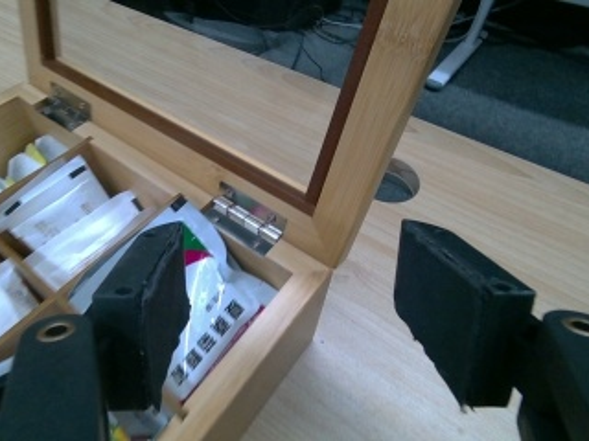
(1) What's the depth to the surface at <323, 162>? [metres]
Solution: 0.157 metres
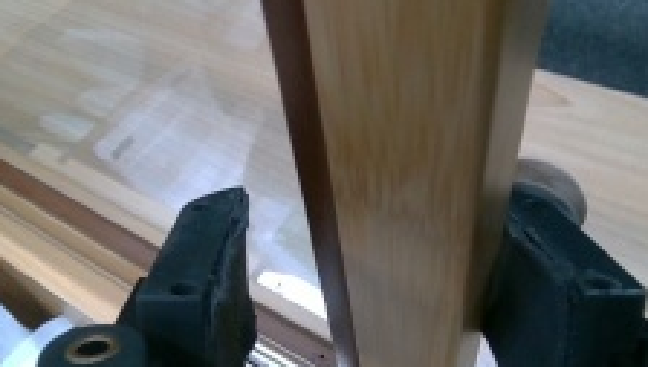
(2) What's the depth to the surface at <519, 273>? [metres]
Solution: 0.083 metres
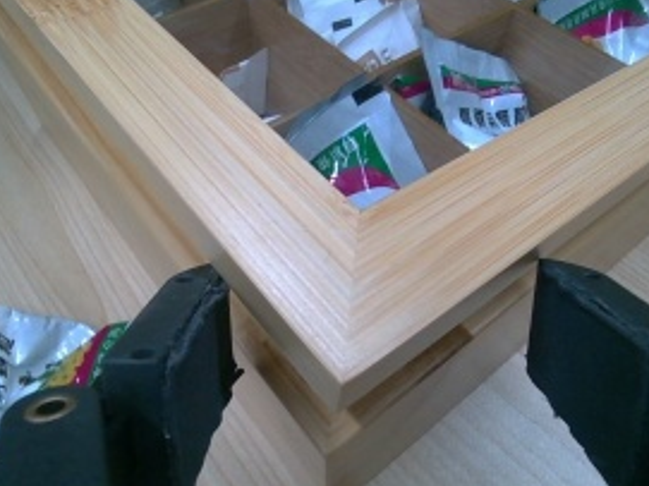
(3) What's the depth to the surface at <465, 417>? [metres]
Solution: 0.175 metres
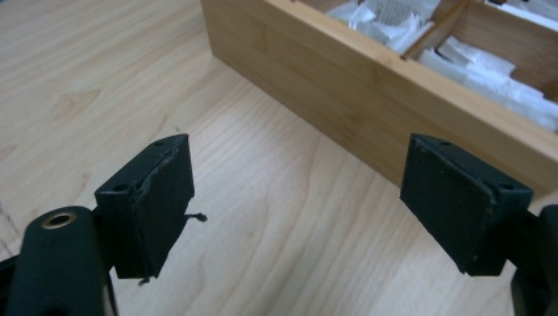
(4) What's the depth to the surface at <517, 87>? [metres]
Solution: 0.125 metres
